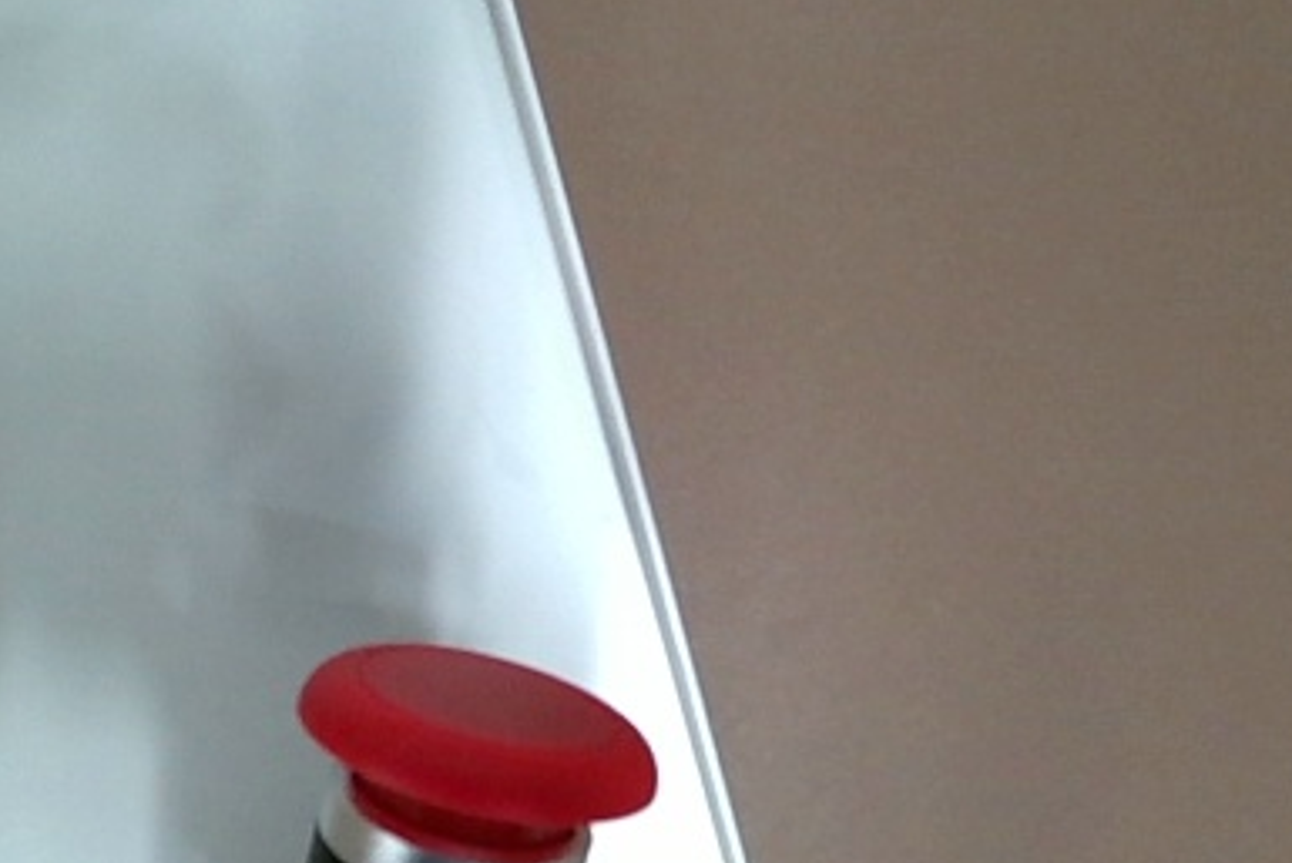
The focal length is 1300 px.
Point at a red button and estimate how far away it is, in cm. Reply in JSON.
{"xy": [474, 757], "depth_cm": 13.4}
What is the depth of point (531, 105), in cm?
35.4
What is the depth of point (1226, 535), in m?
0.373
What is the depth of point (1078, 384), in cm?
36.8
